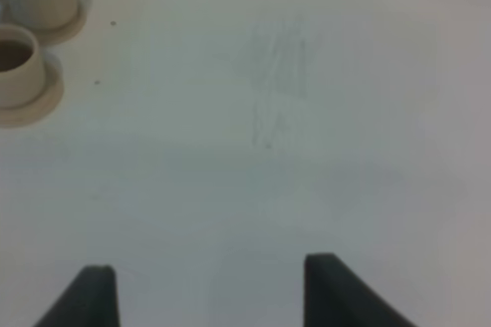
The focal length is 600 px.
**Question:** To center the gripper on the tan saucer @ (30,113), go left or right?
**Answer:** left

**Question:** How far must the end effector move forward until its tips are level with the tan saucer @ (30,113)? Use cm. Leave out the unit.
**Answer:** 34.0

